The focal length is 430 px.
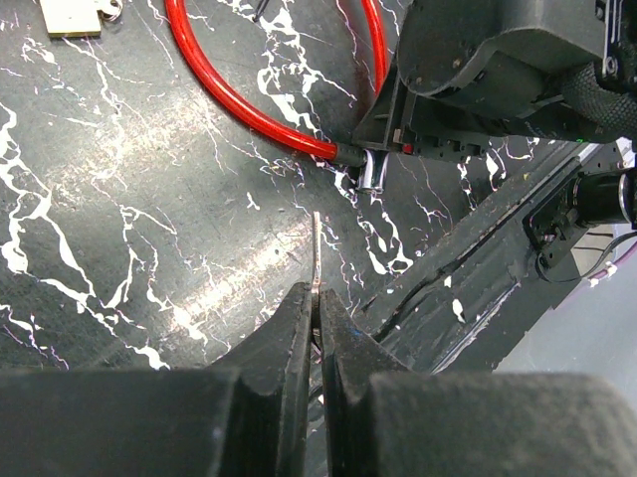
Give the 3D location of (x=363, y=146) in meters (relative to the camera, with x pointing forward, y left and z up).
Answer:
(0.358, -0.038, 0.076)

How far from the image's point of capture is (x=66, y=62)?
283 millimetres

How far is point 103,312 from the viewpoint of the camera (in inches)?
11.42

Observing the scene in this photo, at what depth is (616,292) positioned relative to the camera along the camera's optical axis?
21.79 inches

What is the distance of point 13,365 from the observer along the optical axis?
26.7 centimetres

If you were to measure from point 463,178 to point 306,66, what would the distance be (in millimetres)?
194

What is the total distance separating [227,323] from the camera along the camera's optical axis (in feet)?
1.075

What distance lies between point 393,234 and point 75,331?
266mm

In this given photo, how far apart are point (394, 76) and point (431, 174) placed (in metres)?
0.131

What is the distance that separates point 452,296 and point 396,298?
2.75 inches

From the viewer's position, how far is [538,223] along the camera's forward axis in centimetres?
48.0

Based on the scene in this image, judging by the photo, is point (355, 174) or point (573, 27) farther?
point (355, 174)

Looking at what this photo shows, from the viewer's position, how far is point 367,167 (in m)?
0.368

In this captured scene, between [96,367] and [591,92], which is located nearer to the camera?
[591,92]

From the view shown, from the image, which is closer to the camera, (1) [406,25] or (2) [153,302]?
(1) [406,25]

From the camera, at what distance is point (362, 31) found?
0.386m

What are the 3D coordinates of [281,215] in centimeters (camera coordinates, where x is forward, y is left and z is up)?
(34.9, 3.0, 1.9)

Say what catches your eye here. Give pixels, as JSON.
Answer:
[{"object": "thin silvery strip", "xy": [316, 248]}]
